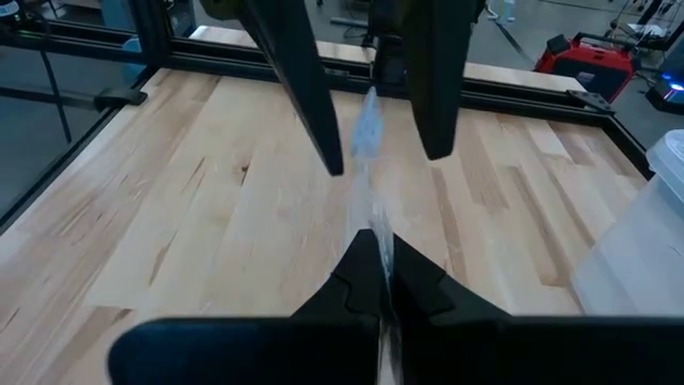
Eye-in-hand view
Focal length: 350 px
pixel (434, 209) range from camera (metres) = 0.388
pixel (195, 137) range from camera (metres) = 0.425
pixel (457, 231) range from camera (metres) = 0.368
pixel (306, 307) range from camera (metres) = 0.061
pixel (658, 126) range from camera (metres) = 2.284
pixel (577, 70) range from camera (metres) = 2.100
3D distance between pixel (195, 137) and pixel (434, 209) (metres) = 0.300
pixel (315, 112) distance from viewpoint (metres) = 0.095
